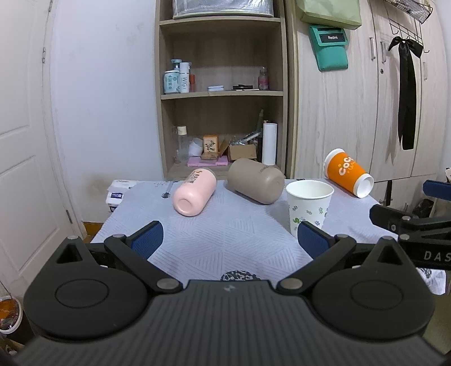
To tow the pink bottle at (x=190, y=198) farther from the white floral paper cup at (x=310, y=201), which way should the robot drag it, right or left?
left

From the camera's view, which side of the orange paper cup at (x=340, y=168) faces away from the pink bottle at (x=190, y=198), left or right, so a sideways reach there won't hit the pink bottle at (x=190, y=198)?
right

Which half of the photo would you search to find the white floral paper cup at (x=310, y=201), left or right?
right

